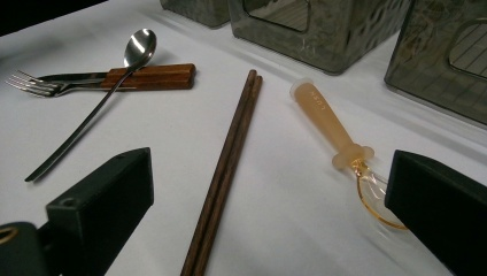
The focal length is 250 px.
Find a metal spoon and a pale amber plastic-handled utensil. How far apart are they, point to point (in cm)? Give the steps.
Metal spoon: pixel (142, 43), depth ~ 26.3 cm
Pale amber plastic-handled utensil: pixel (352, 155), depth ~ 15.3 cm
Gap across the image ~ 20.5 cm
Depth gap = 26.3 - 15.3 = 11.0 cm
Total distance = sqrt(gap across the image**2 + depth gap**2) = sqrt(20.5**2 + 11.0**2) = 23.3 cm
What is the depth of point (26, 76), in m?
0.28
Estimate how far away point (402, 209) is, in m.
0.08
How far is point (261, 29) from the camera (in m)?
0.26
